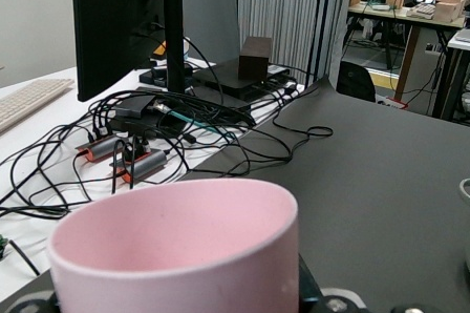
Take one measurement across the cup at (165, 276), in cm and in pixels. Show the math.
True size ~ 6.8 cm
Endpoints: (52, 276), (297, 276)
Apparent size = 297 - 52 = 245 px
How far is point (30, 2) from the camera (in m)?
2.226
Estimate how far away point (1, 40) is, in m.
2.137
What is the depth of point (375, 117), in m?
1.065
